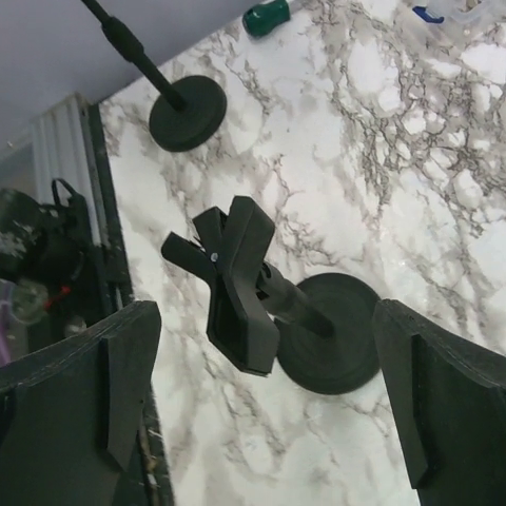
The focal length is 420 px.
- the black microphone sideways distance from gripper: Left 11.0 centimeters.
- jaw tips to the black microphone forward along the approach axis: 38.9 centimeters.
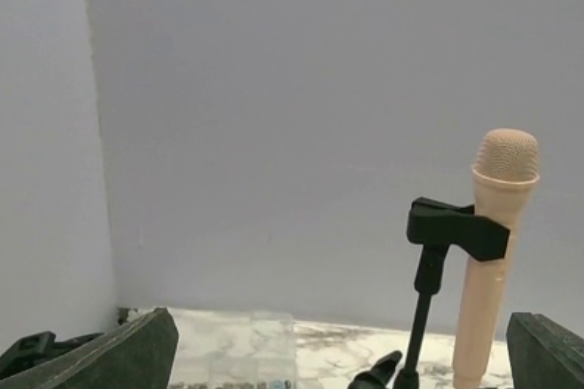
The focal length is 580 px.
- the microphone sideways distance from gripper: Right 10.4 centimeters.
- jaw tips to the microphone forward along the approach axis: 23.4 centimeters.
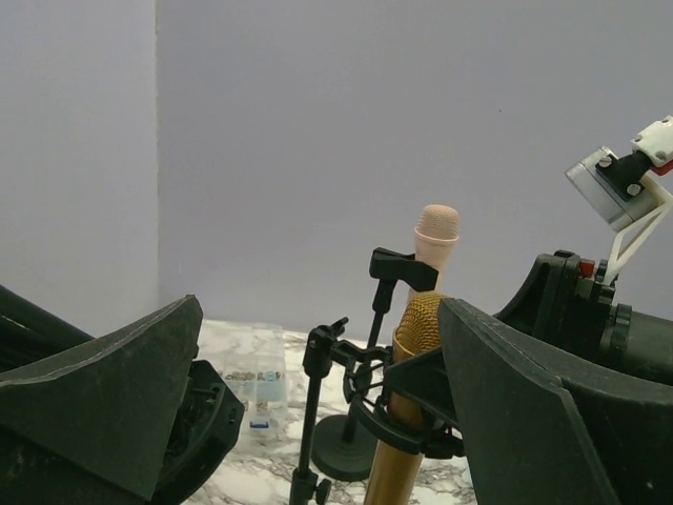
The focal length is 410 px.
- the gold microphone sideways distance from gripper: Right 4.4 centimeters.
